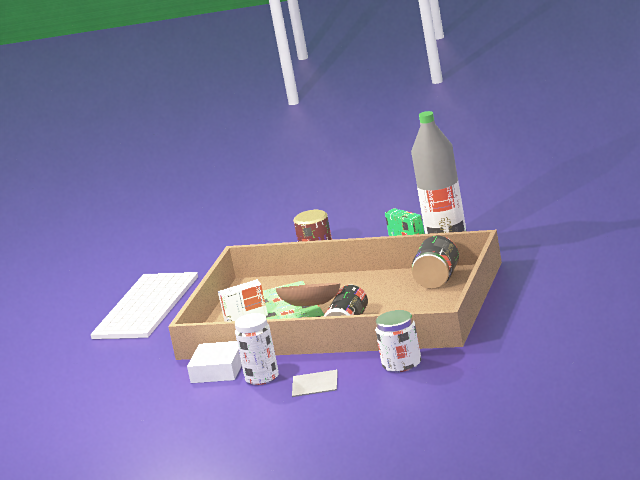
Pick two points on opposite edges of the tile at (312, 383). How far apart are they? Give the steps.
Actual size ≈ 8.5 cm
Endpoints: (293, 386), (336, 380)
Size in pixels = sqrt((336 - 293)^2 + (386 - 380)^2) = 43 px
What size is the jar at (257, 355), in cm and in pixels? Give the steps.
Actual size ≈ 13.8 cm
Endpoints: (249, 314), (263, 383)
Size in pixels = sqrt((263 - 249)^2 + (383 - 314)^2) = 70 px
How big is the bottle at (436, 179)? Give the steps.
Actual size ≈ 26.3 cm
Endpoints: (425, 112), (445, 232)
Size in pixels = sqrt((445 - 425)^2 + (232 - 112)^2) = 122 px
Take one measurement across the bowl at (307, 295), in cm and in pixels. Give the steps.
Actual size ≈ 11.5 cm
Endpoints: (280, 297), (336, 293)
Size in pixels = sqrt((336 - 280)^2 + (297 - 293)^2) = 56 px
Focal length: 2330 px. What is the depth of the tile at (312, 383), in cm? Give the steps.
Distance from the camera = focal length * actual size / size in pixels = 2330 * 8.5 / 43 = 460.6 cm
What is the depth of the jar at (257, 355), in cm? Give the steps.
Distance from the camera = focal length * actual size / size in pixels = 2330 * 13.8 / 70 = 459.3 cm
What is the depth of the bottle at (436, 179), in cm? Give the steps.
Distance from the camera = focal length * actual size / size in pixels = 2330 * 26.3 / 122 = 502.3 cm
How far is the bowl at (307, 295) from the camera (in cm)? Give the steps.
Distance from the camera = focal length * actual size / size in pixels = 2330 * 11.5 / 56 = 478.5 cm
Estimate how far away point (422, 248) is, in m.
4.814
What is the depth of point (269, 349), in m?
4.520
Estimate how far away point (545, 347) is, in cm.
447.0
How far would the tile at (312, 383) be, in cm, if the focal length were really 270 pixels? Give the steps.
Distance from the camera = focal length * actual size / size in pixels = 270 * 8.5 / 43 = 53.4 cm
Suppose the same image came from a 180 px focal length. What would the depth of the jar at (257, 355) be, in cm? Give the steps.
Distance from the camera = focal length * actual size / size in pixels = 180 * 13.8 / 70 = 35.5 cm
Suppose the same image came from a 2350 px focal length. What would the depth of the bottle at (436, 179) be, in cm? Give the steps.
Distance from the camera = focal length * actual size / size in pixels = 2350 * 26.3 / 122 = 506.6 cm
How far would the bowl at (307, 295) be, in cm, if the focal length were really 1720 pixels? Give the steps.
Distance from the camera = focal length * actual size / size in pixels = 1720 * 11.5 / 56 = 353.2 cm
